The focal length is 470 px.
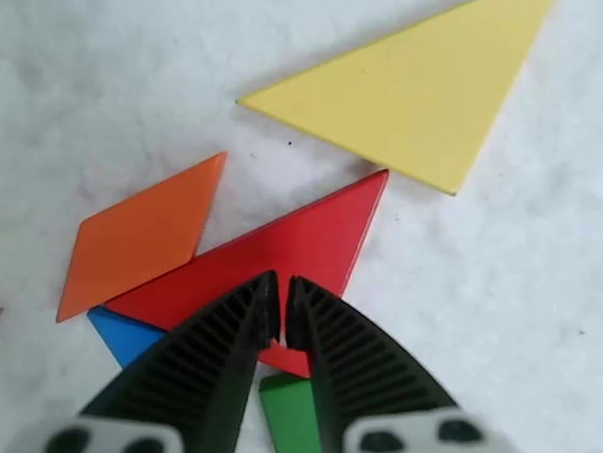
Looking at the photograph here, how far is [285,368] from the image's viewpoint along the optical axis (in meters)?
0.150

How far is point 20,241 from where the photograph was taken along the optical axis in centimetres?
15.3

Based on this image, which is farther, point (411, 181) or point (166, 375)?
point (411, 181)

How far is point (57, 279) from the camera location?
155 mm

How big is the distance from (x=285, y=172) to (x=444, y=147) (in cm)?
4.8

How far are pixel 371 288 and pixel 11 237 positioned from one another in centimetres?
11.7

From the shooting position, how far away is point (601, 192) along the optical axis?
5.70 inches

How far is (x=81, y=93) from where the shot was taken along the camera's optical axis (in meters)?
0.141

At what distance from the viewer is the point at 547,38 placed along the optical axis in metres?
0.135

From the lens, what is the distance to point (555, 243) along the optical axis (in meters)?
0.149

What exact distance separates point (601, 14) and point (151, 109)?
133 millimetres

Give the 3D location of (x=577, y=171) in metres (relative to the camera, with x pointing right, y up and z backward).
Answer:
(0.083, 0.017, -0.143)

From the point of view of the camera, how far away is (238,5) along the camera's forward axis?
135mm

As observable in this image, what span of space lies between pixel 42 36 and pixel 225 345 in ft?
0.350

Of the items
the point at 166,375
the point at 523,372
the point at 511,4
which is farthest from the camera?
the point at 523,372

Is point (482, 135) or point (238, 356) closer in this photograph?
point (238, 356)

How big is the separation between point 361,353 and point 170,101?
9.3 cm

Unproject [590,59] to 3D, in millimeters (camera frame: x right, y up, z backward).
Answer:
(83, 48, -136)

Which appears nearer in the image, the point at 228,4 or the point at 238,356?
the point at 238,356

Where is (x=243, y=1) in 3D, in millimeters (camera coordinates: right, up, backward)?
(-17, 64, -134)

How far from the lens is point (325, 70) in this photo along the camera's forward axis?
134 mm

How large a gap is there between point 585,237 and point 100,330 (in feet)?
0.510

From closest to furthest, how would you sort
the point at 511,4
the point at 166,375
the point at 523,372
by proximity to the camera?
the point at 166,375, the point at 511,4, the point at 523,372
